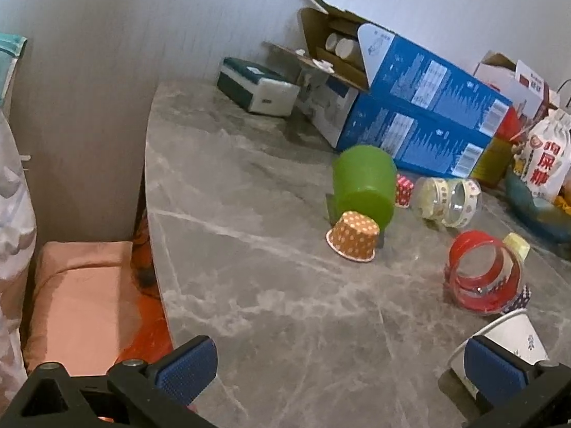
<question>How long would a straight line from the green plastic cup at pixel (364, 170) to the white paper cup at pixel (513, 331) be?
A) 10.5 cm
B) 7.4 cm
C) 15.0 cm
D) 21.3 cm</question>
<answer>D)</answer>
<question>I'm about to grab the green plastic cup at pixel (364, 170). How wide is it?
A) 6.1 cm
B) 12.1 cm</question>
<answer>A)</answer>
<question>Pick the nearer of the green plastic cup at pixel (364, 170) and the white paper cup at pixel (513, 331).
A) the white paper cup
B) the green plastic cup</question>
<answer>A)</answer>
